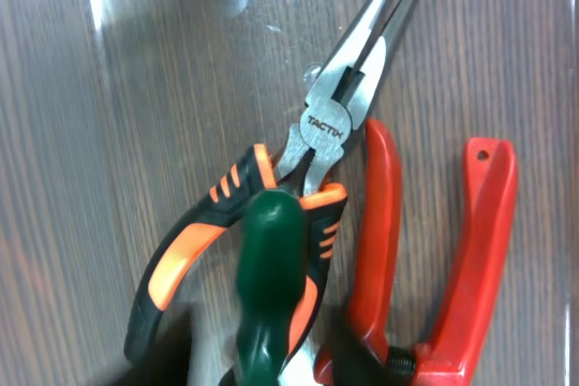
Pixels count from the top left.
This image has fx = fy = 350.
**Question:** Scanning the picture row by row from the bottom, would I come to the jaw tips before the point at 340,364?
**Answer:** No.

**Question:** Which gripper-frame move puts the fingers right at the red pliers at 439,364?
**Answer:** Roughly 0.062 m to the right, 0.032 m down and 0.012 m forward.

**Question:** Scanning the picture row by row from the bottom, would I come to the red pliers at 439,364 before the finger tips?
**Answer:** Yes.

